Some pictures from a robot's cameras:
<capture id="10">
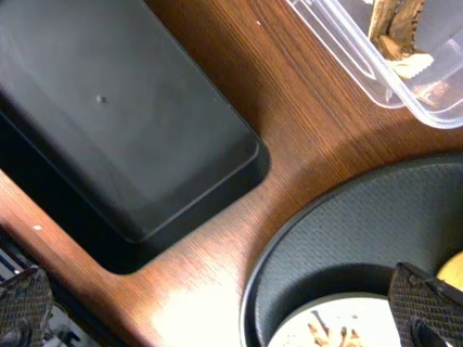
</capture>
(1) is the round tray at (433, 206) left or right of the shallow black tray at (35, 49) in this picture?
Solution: right
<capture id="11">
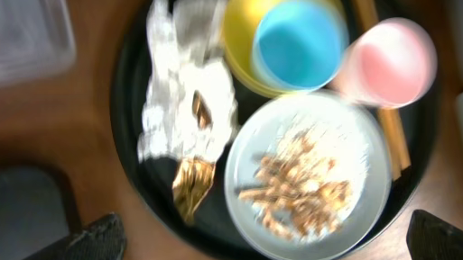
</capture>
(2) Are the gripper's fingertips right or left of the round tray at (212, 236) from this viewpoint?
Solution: right
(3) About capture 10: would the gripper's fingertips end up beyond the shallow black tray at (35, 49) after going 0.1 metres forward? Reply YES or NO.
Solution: NO
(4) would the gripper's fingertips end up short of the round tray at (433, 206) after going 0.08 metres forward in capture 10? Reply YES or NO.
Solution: YES
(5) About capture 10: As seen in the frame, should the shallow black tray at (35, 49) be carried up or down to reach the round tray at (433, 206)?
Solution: down
